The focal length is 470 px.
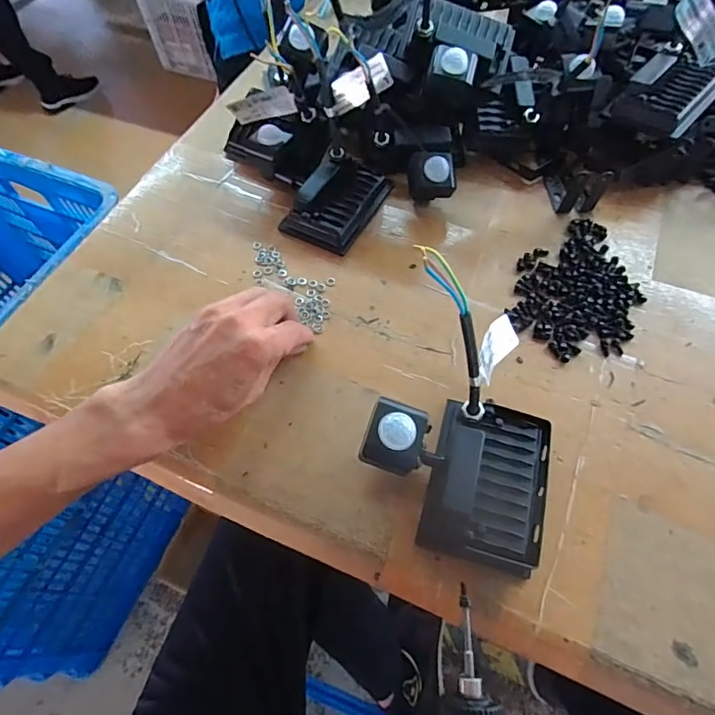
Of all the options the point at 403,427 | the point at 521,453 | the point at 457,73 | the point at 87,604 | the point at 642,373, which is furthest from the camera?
the point at 87,604

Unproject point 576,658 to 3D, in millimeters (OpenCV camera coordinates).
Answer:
(130, 179, 276)

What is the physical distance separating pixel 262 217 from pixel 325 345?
0.167m

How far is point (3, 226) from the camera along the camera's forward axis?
81.5 cm

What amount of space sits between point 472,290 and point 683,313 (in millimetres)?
176

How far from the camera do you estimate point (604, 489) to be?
1.066 feet

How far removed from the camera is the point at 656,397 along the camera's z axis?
0.358 m

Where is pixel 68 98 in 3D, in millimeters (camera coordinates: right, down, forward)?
(-1195, -1070, 1924)

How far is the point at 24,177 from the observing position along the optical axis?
0.626 m

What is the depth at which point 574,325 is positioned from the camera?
38.9 centimetres

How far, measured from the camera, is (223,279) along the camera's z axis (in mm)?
430

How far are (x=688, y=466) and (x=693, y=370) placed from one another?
8.3 centimetres

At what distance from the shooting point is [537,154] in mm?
498

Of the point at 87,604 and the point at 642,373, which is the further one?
the point at 87,604

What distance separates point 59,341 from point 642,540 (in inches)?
18.48

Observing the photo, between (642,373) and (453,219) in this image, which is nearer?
(642,373)

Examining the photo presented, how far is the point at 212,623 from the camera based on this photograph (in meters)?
0.470

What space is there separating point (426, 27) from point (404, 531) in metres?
0.443

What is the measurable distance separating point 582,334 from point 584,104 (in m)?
0.263

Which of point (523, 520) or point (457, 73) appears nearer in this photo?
point (523, 520)

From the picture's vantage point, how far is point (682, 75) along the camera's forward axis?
1.476 ft

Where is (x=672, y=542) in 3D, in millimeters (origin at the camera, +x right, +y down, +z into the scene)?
(207, 122, 306)

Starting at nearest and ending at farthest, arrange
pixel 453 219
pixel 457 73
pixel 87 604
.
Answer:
pixel 457 73 < pixel 453 219 < pixel 87 604
